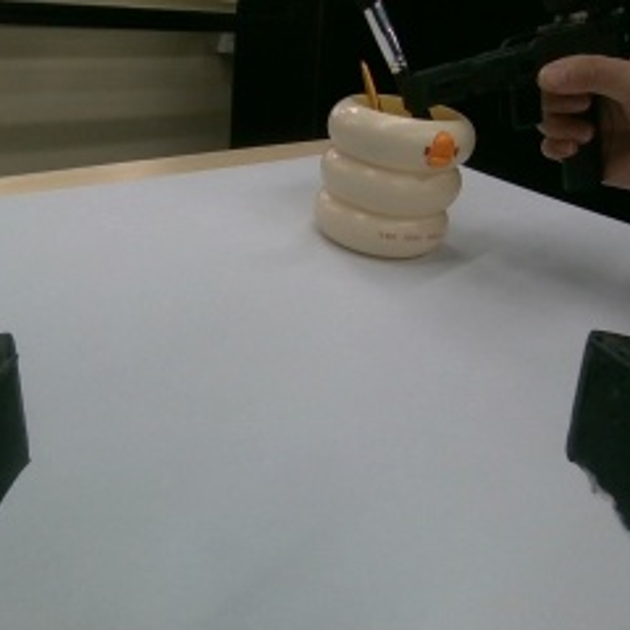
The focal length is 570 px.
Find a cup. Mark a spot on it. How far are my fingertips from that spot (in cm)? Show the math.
Where the fingertips would meet: pixel (291, 348), depth ~ 11.2 cm
Cup: pixel (392, 177), depth ~ 37.7 cm
Forward = object depth - fingertip depth = 37.7 - 11.2 = 26.5 cm
Right of the fingertips ~ 9.3 cm
Down from the fingertips ~ -9.8 cm
Straight-line distance = sqrt(forward**2 + right**2 + down**2) = sqrt(26.5**2 + 9.3**2 + (-9.8)**2) = 29.7 cm
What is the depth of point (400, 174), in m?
0.376
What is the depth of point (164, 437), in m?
0.233
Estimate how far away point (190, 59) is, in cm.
171.7
